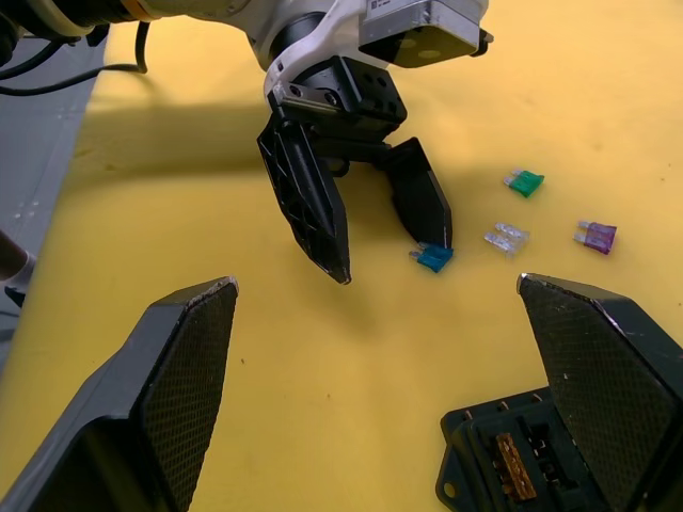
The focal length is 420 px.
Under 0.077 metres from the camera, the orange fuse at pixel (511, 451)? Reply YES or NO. NO
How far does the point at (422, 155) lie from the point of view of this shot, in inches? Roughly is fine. Maybe 9 inches.
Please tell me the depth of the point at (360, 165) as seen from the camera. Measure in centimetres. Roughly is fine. Roughly 26 centimetres from the viewpoint.
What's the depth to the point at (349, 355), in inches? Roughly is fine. I'd estimate 7 inches.
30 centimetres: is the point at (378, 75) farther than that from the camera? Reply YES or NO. NO
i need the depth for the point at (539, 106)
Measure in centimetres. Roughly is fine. Estimated at 30 centimetres.
